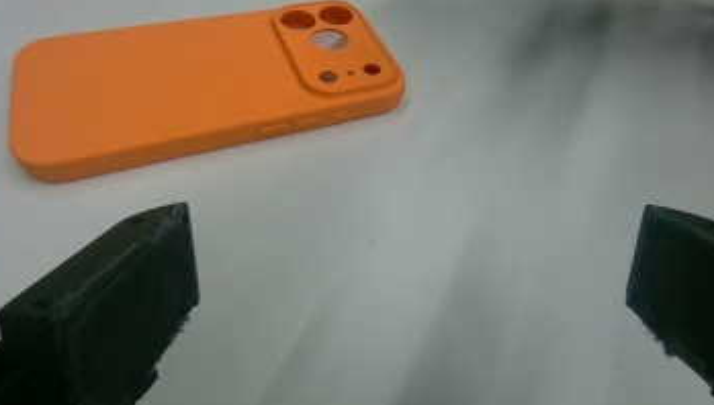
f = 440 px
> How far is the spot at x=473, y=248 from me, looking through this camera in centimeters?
16.2 cm.
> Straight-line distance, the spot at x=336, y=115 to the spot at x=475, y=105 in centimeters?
7.0 cm.
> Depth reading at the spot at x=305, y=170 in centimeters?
17.5 cm.
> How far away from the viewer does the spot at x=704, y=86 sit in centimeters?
24.0 cm.
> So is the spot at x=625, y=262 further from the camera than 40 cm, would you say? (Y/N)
N.
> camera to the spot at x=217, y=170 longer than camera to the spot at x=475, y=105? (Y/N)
N.
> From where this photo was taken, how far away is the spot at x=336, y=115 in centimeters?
18.5 cm.
